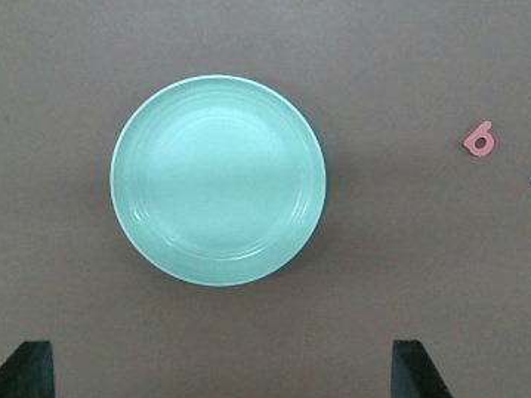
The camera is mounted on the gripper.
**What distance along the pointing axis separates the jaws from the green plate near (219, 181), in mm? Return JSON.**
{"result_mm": 386}

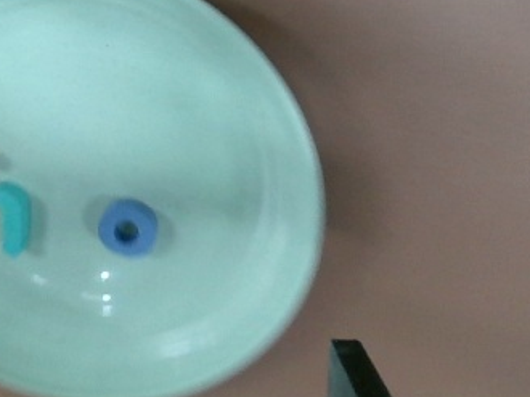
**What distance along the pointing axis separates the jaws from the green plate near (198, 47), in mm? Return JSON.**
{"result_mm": 80}

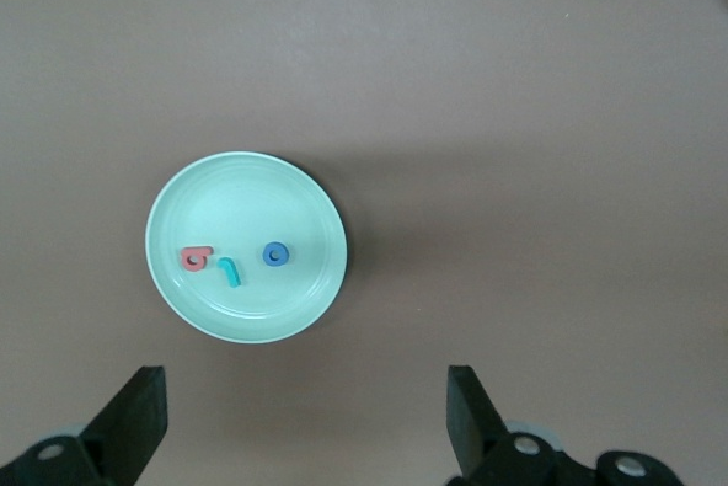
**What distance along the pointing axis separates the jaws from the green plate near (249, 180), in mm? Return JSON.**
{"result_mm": 315}

